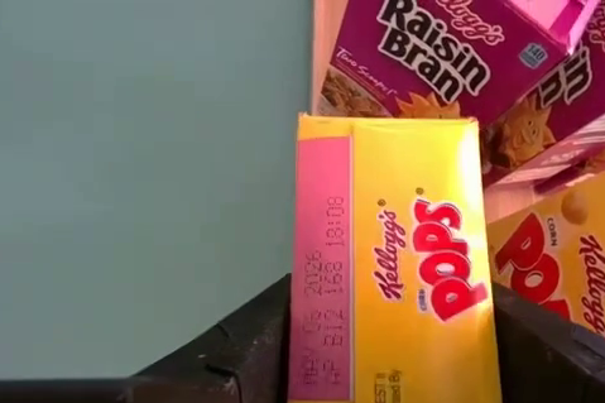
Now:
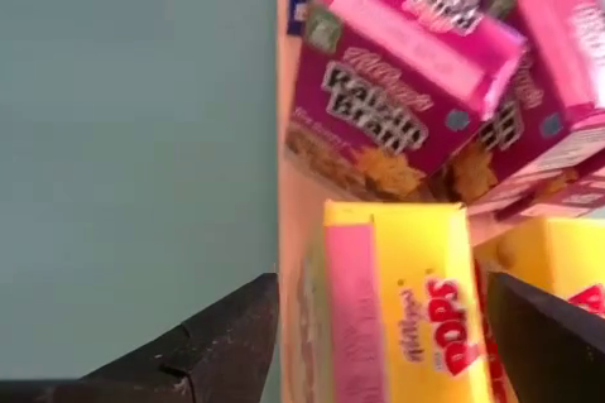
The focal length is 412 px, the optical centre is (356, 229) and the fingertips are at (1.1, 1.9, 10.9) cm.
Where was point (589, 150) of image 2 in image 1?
out of view
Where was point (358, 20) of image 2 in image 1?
out of view
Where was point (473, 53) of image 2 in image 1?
out of view
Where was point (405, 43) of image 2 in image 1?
out of view
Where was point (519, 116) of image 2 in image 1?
[589, 65]
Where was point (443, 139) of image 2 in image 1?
[510, 81]
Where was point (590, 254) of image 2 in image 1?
out of view
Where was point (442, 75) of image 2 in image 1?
[520, 1]
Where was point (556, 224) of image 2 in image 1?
out of view
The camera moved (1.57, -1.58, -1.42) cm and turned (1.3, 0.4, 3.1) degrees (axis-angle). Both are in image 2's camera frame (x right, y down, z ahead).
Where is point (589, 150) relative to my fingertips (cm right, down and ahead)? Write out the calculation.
Same point in image 1: out of view, so can't triangulate
Depth ≈ 16.9 cm
Right of the camera = (x - centre x) * depth / focal length = (589 - 356) * 16.9 / 412 = 9.6 cm
Down from the camera = (y - centre y) * depth / focal length = (150 - 229) * 16.9 / 412 = -3.2 cm
From the fingertips = (right, down, depth) - fingertips = (9.6, -3.2, 16.9) - (1.1, 1.9, 10.9) = (8.5, -5.1, 6.0) cm
Is that point where the fingertips would close? no
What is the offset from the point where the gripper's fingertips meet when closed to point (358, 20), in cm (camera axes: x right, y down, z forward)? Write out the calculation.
Same point in image 1: out of view, so can't triangulate
Depth ≈ 13.3 cm
Right of the camera = (x - centre x) * depth / focal length = (358 - 356) * 13.3 / 412 = 0.1 cm
Down from the camera = (y - centre y) * depth / focal length = (20 - 229) * 13.3 / 412 = -6.7 cm
From the fingertips = (right, down, depth) - fingertips = (0.1, -6.7, 13.3) - (1.1, 1.9, 10.9) = (-1.0, -8.6, 2.4) cm
Is that point where the fingertips would close? no
